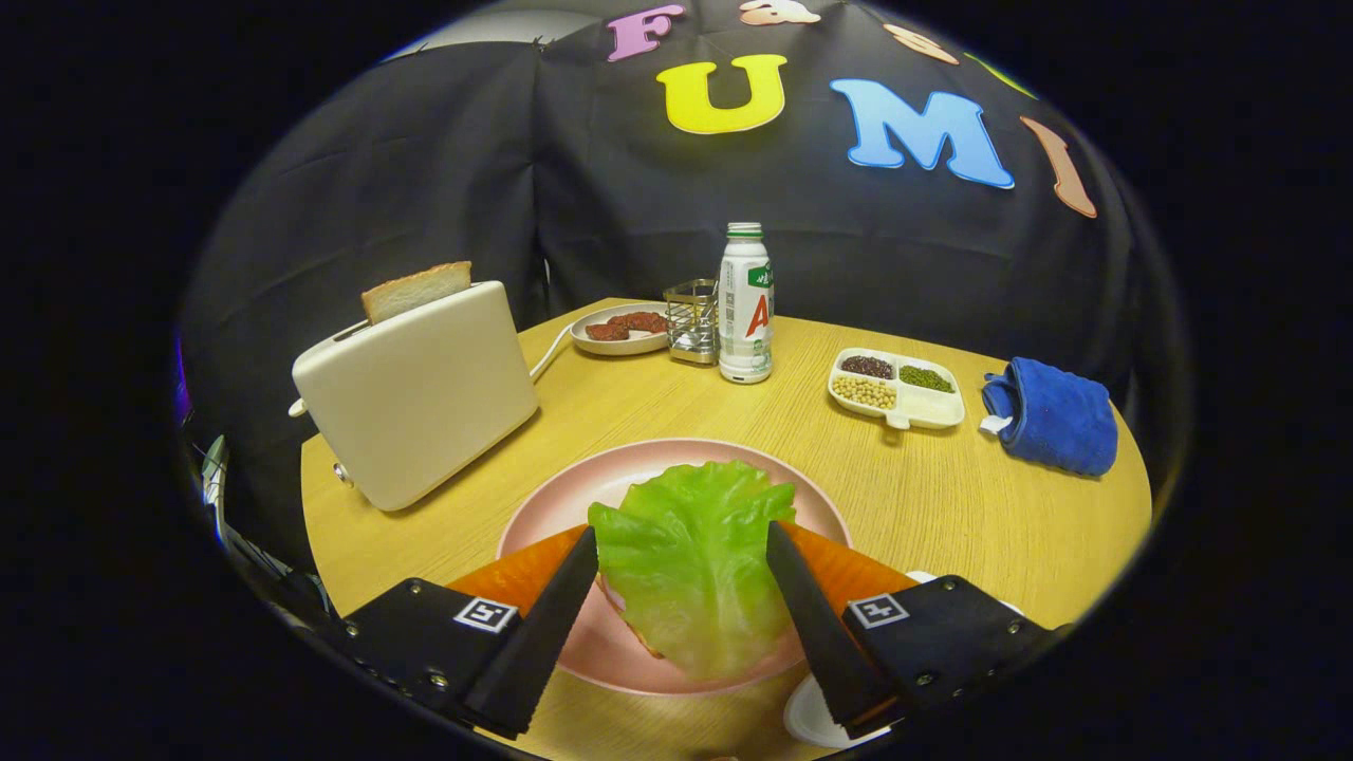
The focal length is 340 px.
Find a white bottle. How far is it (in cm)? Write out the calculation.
Pixel: (745, 307)
Edge pixels: (718, 302), (774, 302)
Span in the image = 774 − 718 = 56 px
Physical span ≈ 6.0 cm
Distance from the camera = focal length × physical span ÷ span in the image = 340 × 6.0 ÷ 56 = 36.4 cm
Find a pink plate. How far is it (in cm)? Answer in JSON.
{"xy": [551, 506], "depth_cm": 20.8}
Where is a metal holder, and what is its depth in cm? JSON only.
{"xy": [692, 320], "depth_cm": 42.1}
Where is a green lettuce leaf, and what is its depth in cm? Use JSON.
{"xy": [692, 555], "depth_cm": 13.8}
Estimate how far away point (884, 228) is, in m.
0.470
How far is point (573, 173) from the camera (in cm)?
66.3
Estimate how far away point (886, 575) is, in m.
0.080
